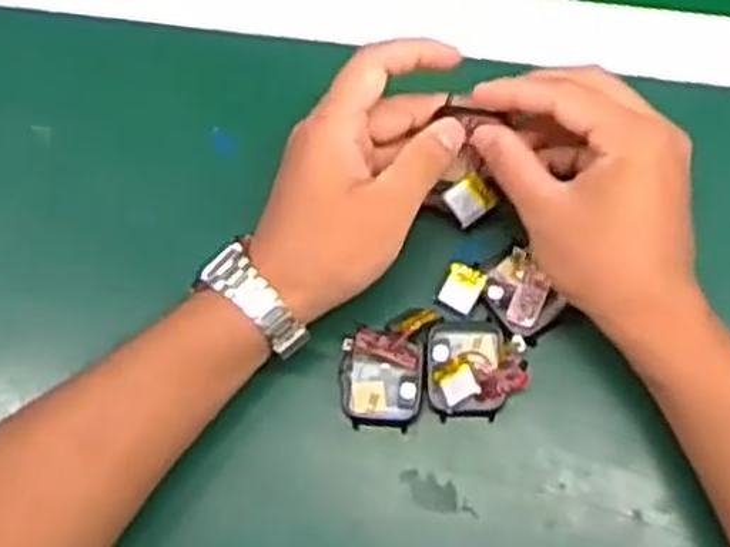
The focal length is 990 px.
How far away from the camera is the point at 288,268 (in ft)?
1.388

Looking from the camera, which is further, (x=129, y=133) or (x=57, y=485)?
(x=129, y=133)

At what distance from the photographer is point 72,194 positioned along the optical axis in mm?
504

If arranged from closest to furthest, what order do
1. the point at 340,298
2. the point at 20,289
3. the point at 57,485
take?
1. the point at 57,485
2. the point at 340,298
3. the point at 20,289

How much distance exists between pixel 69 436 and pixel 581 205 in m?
0.230

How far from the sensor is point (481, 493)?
45.0 centimetres

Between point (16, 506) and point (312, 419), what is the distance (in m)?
0.134

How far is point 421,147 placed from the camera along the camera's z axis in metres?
0.434

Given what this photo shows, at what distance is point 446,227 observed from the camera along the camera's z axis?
48.0 cm

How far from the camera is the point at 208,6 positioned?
1.758ft

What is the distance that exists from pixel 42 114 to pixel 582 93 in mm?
273

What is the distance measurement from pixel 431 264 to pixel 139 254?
15.1 cm

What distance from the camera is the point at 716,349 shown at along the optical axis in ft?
1.294

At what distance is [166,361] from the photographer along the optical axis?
415 millimetres

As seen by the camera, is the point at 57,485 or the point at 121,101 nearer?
the point at 57,485

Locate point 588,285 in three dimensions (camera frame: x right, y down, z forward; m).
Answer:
(0.094, 0.005, 0.410)

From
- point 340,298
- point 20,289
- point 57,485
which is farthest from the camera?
point 20,289

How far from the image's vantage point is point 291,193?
429 millimetres

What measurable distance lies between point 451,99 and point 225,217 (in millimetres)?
139

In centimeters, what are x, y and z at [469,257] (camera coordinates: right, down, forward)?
(5.1, -0.8, 47.6)

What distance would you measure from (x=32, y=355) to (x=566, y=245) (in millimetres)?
268

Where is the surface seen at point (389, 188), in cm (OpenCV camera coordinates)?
(1.1, -3.6, 42.4)

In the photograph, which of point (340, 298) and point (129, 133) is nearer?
point (340, 298)
